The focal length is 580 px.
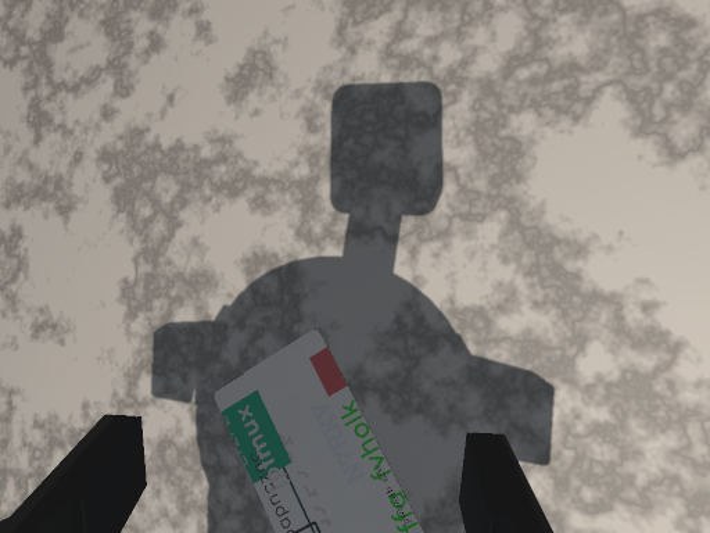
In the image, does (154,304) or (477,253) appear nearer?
(477,253)

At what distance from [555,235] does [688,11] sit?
0.275 feet

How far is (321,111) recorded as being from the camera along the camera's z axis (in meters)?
0.23

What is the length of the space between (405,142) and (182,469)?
0.16m

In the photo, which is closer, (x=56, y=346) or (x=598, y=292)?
(x=598, y=292)

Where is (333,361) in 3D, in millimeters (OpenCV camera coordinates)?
(-8, 36, 220)

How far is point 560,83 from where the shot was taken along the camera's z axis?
0.20 meters

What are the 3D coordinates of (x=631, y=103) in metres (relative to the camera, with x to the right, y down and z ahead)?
(0.092, -0.054, 0.193)

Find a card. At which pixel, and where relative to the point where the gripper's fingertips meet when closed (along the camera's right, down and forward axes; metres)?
(312, 446), offset (-0.005, 0.029, 0.101)

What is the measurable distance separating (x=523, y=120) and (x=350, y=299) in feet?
0.30

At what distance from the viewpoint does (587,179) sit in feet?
0.64

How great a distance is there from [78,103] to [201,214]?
92mm

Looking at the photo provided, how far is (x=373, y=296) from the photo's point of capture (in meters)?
0.22

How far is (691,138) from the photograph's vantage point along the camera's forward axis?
186 mm

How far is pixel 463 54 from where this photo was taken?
0.21 meters

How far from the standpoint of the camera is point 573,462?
18.9 cm

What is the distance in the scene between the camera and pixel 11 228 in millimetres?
285

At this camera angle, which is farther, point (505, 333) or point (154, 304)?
point (154, 304)
